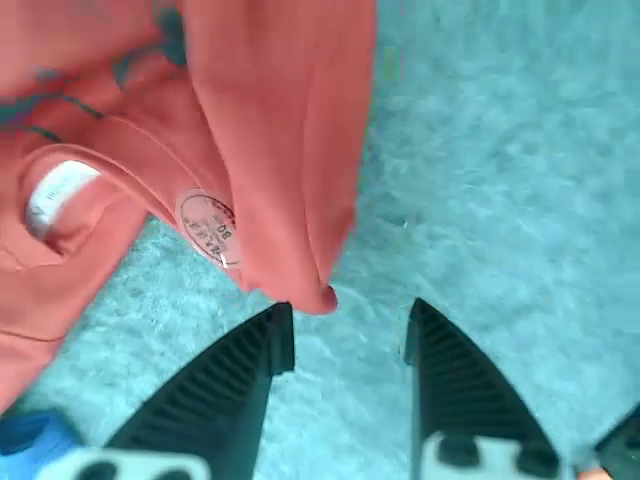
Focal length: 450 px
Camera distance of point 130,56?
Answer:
Its depth is about 0.183 m.
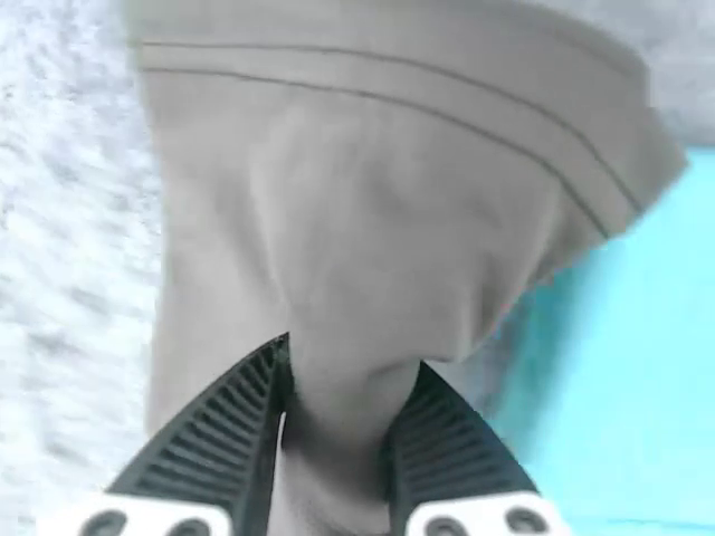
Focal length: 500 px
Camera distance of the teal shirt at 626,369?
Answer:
Its depth is about 0.183 m.
